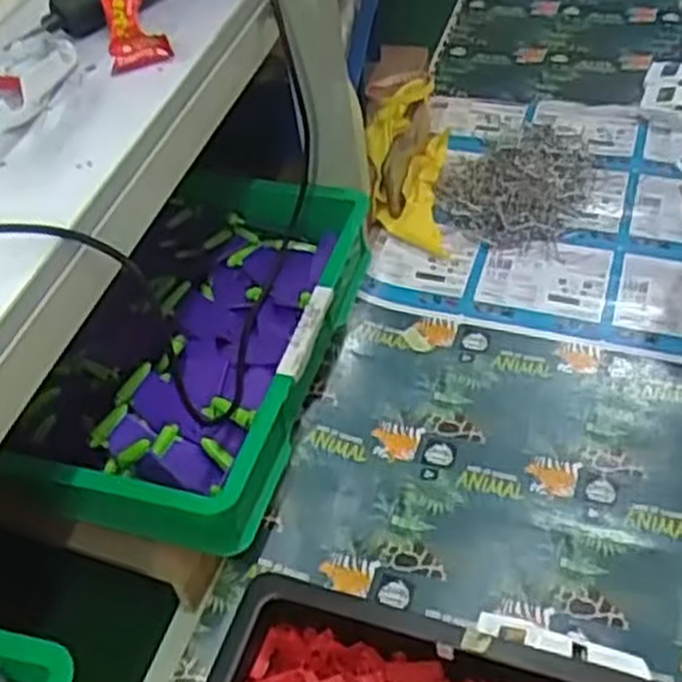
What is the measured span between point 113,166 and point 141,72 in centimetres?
9.4

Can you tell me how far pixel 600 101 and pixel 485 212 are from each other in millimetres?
305

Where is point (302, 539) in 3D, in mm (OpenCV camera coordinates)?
(-33, 170, 774)

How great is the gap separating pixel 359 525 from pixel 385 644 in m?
0.15

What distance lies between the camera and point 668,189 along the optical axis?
1.03 m

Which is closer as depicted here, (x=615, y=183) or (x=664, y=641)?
(x=664, y=641)

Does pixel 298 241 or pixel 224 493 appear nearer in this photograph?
pixel 224 493

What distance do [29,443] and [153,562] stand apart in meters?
0.14

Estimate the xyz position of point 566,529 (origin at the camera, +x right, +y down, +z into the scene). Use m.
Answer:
(0.193, 0.160, 0.758)

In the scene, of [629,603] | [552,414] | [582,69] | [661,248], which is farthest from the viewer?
[582,69]

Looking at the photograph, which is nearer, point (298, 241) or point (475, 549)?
point (475, 549)

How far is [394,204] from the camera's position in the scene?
1021mm

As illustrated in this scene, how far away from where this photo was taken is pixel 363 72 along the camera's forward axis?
1059 millimetres

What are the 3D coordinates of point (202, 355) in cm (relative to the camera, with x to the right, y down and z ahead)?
(-12.4, 1.3, 80.1)

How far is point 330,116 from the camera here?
951 millimetres

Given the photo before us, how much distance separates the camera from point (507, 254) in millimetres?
991

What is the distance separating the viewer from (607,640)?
69.8 centimetres

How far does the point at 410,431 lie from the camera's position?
849 mm

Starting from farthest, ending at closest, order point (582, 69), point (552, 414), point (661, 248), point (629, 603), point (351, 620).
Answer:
point (582, 69), point (661, 248), point (552, 414), point (629, 603), point (351, 620)

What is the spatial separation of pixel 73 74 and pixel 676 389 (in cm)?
61.0

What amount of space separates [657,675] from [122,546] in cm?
42.3

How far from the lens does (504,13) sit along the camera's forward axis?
51.67 inches

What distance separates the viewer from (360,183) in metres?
1.06
